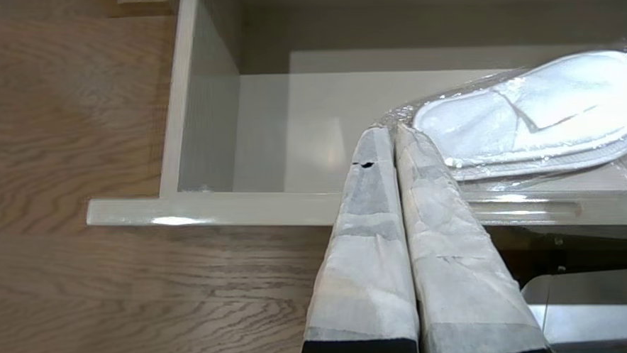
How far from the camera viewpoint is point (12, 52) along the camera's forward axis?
112.6cm

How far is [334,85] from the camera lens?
0.569m

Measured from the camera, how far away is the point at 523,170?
1.616 feet

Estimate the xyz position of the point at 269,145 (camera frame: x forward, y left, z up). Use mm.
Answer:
(564, 52, 36)

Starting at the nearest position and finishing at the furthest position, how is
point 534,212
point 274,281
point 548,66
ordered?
point 534,212
point 548,66
point 274,281

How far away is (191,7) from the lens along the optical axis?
1.445ft

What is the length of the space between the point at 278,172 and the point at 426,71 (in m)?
0.218

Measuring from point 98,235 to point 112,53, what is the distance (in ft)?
1.364

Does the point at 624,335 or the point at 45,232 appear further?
the point at 45,232

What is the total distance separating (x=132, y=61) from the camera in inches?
42.31

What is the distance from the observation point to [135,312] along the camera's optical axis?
36.98 inches

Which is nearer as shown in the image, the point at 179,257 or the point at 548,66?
the point at 548,66

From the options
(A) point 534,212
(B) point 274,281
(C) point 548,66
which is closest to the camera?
(A) point 534,212

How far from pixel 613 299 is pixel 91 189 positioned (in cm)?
96.9

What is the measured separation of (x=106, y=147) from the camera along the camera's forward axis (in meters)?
1.031

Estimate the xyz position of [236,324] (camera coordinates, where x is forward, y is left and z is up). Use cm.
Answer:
(90.6, 14.4, -28.3)

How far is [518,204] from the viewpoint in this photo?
332mm

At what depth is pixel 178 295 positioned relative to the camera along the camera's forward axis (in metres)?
0.934

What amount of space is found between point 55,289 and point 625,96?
103.9 cm

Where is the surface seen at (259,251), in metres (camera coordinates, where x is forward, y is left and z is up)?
(0.932, 0.104, -0.148)

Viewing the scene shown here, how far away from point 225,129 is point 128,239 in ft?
1.789

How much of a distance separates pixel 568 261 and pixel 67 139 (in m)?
1.010

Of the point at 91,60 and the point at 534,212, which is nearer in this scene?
the point at 534,212
